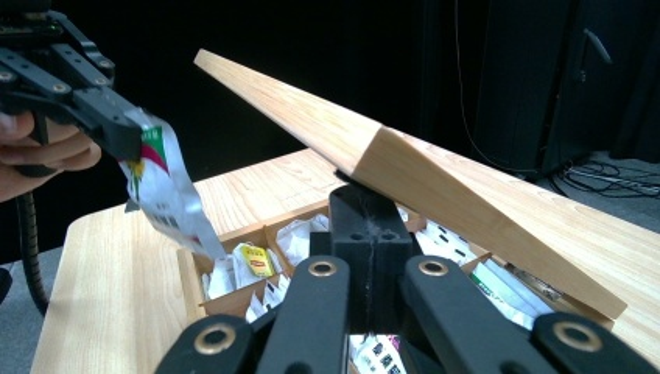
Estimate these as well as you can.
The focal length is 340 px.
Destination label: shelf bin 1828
Input: Need the camera-distance difference: the spot at (243, 208) minus the sachet at (167, 194).
Output: approximately 12.9 inches
Input: distance from camera to the spot at (545, 159)?
Output: approximately 64.4 inches
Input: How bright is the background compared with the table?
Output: Much darker, nearly black
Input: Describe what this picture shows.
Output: A black gripper is in front of a compartmented box of packets with its lid tilted open, while another gripper, with a person's hand on it, holds a silvery packet on the left.
Input: Find the distance between the spot at (151, 206) and the camera.
Output: approximately 7.0 inches
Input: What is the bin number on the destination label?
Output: Bin 1828
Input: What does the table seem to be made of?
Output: It seems to be made of light wood or a wood-look laminate.
Input: Is the spot at (80, 278) nearer to the point the photo was taken from than the spot at (94, 109)?
Output: no
